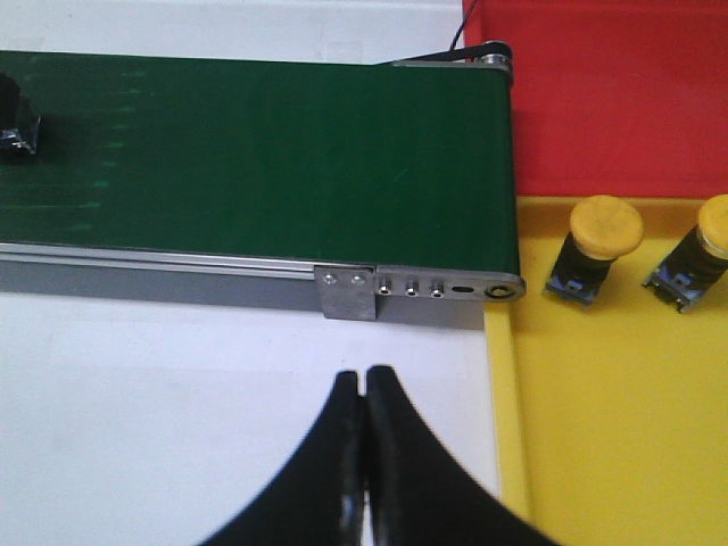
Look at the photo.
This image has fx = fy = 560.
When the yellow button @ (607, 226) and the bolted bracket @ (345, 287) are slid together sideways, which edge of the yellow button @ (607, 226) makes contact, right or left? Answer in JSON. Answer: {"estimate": "left"}
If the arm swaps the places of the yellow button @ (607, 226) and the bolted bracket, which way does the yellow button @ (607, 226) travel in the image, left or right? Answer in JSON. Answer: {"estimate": "left"}
